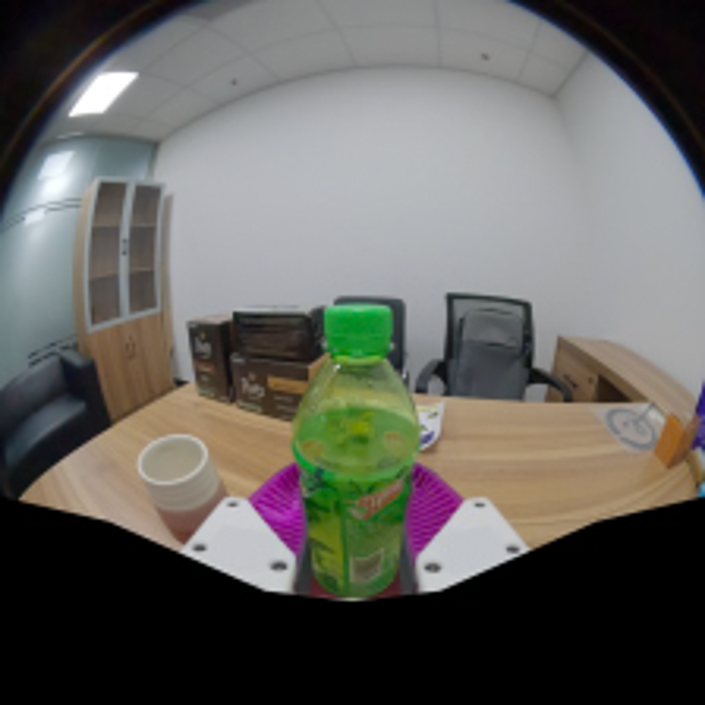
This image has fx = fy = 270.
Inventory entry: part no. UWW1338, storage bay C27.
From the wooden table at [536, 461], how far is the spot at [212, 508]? ~389 millimetres.
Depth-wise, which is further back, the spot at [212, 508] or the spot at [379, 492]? The spot at [212, 508].
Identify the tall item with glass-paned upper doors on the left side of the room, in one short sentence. It is a wooden cabinet.
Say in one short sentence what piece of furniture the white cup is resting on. The white cup is on the wooden table.
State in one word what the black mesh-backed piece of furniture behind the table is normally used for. Sitting
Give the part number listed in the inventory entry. UWW1338
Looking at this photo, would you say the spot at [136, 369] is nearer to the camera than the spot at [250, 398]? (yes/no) No.
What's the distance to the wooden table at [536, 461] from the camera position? ~291 millimetres.
